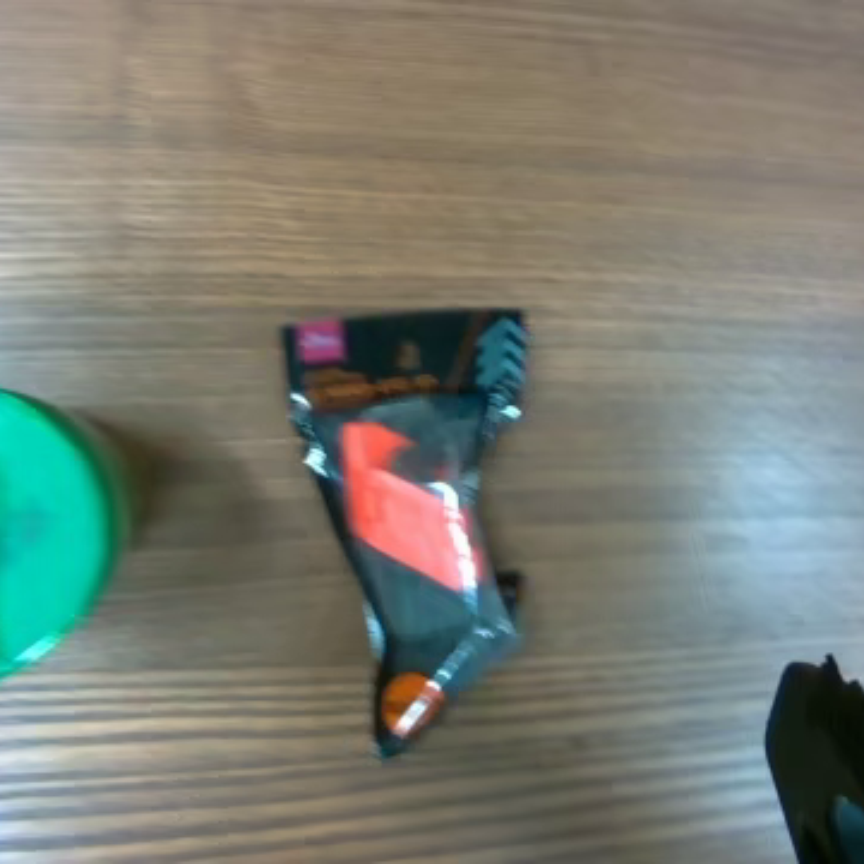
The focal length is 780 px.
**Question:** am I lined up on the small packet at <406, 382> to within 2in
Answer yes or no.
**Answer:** yes

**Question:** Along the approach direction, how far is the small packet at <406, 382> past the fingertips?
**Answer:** 17cm

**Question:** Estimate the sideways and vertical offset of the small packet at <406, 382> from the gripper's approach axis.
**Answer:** 1cm to the right, 3cm down

